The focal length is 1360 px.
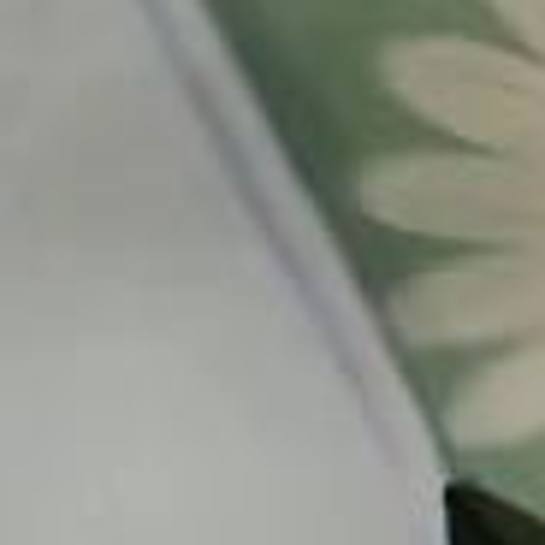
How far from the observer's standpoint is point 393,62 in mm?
208

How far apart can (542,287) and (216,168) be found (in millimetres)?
57

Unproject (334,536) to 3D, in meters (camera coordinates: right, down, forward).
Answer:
(0.011, 0.046, 0.239)

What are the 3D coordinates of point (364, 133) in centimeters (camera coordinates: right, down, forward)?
(1.4, -2.2, 21.4)

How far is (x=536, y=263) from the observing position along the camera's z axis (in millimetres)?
208

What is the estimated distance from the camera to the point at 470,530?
0.185 m

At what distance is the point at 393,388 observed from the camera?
22.6 cm

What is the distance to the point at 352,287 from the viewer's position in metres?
0.223

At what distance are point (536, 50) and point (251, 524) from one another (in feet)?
0.329

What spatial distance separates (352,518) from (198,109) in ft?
0.247

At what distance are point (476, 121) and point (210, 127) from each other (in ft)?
0.150

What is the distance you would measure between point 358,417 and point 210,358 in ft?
0.094

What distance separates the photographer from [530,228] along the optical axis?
8.14 inches

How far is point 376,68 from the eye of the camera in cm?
20.9

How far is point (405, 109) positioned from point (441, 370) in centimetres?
4.3

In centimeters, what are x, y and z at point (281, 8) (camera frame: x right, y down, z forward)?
(0.1, -4.1, 21.3)

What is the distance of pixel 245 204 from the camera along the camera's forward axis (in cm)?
22.7

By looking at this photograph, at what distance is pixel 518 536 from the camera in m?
0.176
